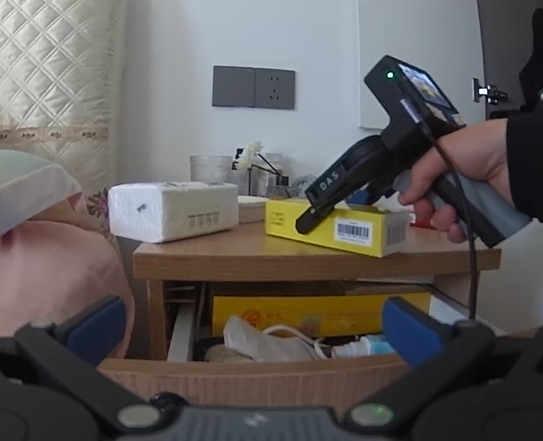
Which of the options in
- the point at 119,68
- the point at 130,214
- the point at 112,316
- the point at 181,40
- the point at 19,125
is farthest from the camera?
the point at 181,40

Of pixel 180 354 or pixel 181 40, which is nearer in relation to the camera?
pixel 180 354

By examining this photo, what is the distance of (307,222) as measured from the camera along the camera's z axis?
0.384 m

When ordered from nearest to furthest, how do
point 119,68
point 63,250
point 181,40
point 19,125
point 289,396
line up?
point 289,396 → point 63,250 → point 19,125 → point 119,68 → point 181,40

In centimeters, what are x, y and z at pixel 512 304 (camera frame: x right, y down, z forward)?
(53.0, 18.8, 74.2)

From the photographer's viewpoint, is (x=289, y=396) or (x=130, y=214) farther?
(x=130, y=214)

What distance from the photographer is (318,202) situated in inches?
13.96

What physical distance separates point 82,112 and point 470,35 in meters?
0.891

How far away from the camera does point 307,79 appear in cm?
79.4

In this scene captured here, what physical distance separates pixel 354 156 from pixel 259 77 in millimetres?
524

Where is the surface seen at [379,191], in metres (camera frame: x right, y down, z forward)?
(0.099, -0.026, 0.353)

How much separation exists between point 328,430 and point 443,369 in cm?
3.2

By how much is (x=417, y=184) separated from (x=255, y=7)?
63.1cm

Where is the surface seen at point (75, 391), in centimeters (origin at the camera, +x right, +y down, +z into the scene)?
(-3.7, 3.3, 6.4)

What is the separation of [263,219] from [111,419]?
51.2 cm

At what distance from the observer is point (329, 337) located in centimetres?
43.6

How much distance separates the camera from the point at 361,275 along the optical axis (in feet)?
1.234

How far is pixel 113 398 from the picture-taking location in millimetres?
64

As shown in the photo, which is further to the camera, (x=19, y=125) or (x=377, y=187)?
(x=19, y=125)

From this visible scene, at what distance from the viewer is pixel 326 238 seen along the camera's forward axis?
1.286 ft

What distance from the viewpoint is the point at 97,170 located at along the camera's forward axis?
0.627 meters

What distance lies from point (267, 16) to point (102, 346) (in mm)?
799

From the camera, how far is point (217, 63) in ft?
2.482
